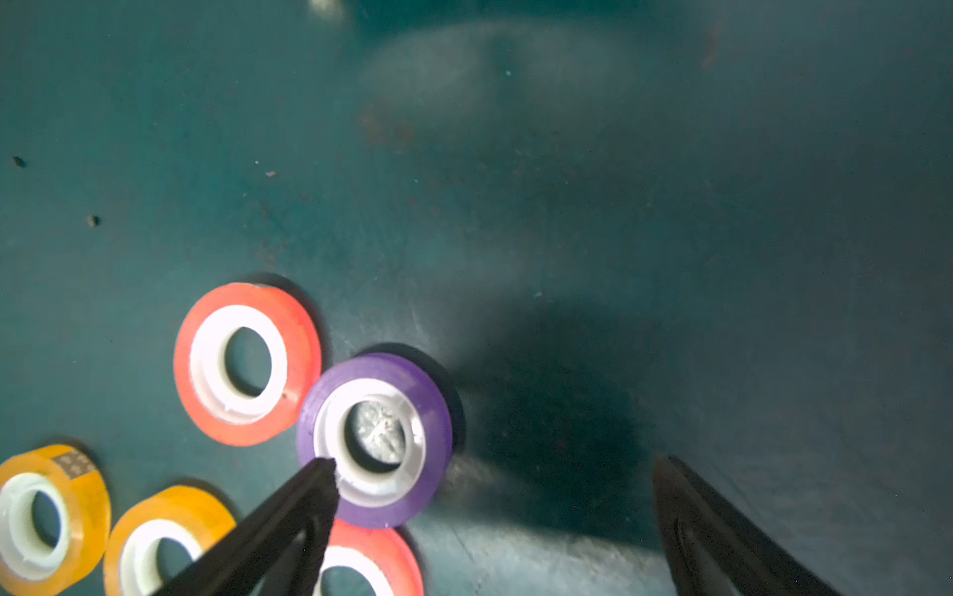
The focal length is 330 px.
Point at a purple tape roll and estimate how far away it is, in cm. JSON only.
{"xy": [382, 499], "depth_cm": 10.9}
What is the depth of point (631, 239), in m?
0.11
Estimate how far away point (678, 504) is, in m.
0.08
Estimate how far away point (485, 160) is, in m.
0.12
